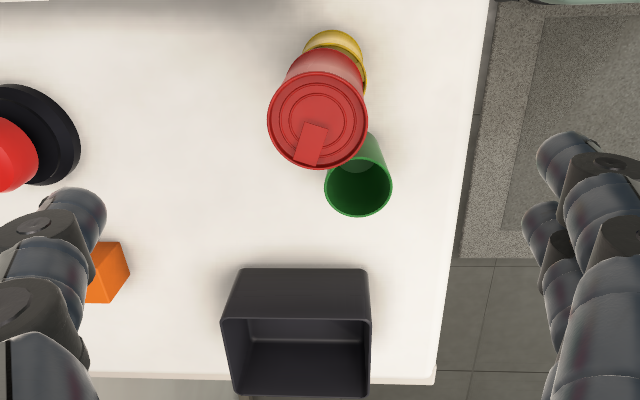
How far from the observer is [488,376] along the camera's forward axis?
1.878 metres

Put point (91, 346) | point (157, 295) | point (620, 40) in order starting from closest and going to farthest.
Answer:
point (157, 295) < point (91, 346) < point (620, 40)

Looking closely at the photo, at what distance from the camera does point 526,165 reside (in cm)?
134.2

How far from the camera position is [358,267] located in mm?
461

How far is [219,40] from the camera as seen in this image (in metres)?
0.351

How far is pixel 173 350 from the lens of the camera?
0.545 metres

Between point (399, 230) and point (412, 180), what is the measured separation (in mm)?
60

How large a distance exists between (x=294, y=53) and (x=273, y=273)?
0.233m

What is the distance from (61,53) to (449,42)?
0.338 meters

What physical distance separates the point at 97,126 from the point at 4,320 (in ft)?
1.221

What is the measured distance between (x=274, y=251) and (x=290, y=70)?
24.6 centimetres

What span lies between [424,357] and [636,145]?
1210mm

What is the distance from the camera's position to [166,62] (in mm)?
363

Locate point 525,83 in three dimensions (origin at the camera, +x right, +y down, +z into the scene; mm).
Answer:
(611, -347, 1220)

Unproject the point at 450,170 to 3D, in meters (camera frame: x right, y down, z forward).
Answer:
(0.127, -0.029, 0.398)

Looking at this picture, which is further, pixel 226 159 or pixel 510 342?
pixel 510 342

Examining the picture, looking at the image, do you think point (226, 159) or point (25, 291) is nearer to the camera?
point (25, 291)

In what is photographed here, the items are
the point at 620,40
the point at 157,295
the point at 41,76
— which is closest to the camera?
the point at 41,76

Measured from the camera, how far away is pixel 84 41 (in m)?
0.358

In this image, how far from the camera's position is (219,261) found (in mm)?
468

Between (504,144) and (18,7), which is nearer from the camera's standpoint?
(18,7)

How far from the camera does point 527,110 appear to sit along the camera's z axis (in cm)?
125.5

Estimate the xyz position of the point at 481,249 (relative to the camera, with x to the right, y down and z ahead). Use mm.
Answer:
(597, 183, 1516)
